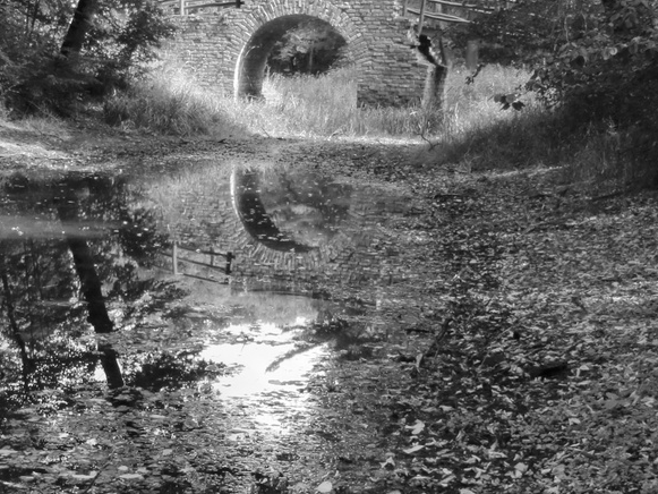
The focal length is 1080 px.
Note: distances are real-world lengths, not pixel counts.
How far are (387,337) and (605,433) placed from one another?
183 cm

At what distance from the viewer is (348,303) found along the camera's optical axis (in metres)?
6.70

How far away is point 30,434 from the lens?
4.09 m

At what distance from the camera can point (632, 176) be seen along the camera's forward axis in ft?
33.5

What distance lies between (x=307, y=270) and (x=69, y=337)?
8.09 feet

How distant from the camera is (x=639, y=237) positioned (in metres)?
7.78

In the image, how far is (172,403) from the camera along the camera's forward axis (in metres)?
4.56

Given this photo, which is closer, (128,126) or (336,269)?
(336,269)

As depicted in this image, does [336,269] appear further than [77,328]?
Yes

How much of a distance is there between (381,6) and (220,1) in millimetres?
4416

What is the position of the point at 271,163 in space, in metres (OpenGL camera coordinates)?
(-0.96, 1.33, -17.45)

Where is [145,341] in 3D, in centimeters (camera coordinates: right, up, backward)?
(-97, -50, -560)

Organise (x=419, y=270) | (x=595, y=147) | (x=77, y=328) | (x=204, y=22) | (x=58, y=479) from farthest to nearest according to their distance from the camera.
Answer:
(x=204, y=22), (x=595, y=147), (x=419, y=270), (x=77, y=328), (x=58, y=479)

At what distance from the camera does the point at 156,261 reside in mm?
7997

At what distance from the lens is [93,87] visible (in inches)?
754

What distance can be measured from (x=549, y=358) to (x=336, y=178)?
10078 mm

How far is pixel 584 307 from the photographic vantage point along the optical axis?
19.9 feet

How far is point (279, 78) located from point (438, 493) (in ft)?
109

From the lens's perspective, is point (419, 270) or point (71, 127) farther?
point (71, 127)

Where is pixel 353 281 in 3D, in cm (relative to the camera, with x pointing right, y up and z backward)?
(15, -24, -740)

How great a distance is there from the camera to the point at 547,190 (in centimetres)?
1141

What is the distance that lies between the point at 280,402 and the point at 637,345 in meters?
1.73

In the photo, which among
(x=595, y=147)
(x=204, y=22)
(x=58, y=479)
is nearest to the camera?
(x=58, y=479)
